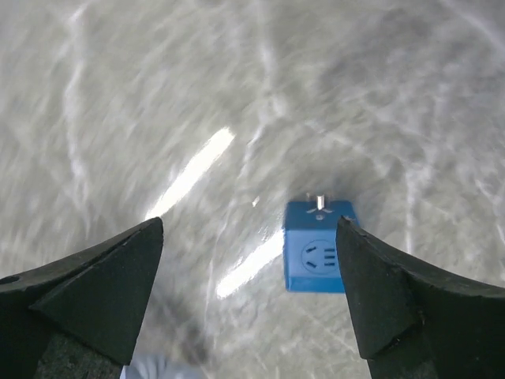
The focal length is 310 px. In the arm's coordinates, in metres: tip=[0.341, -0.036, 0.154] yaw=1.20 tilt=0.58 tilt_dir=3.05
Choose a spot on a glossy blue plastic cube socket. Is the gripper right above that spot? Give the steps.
Glossy blue plastic cube socket: pixel (311, 262)
Where the gripper would land: (283, 158)
Offset right in the image ≈ 0.031 m
Offset up in the image ≈ -0.069 m
Image right, in the arm's axes = (cos(yaw), sin(yaw)) = (cos(1.20), sin(1.20)) = (0.362, 0.932)
Image up, in the arm's axes = (-sin(yaw), cos(yaw)) = (-0.932, 0.362)
Move = offset right × image right + offset up × image up = 0.031 × (0.362, 0.932) + (-0.069) × (-0.932, 0.362) = (0.076, 0.004) m
New position = tip + move = (0.341, -0.036) + (0.076, 0.004) = (0.417, -0.032) m
Length of the move = √(0.076² + 0.004²) = 0.076 m
Lined up (within 0.02 m)? 0.076 ≥ 0.02, so no
